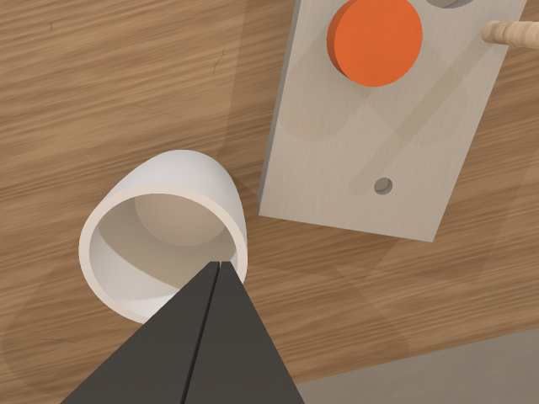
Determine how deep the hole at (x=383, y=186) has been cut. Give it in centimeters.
0.7 cm.
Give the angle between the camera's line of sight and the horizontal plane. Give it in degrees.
66°.
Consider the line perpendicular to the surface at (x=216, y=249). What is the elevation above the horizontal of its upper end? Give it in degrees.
8°.
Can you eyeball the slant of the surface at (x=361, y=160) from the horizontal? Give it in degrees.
0°.
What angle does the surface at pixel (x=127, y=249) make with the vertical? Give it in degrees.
5°.
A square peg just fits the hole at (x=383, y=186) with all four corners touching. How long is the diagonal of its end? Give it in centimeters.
1.1 cm.
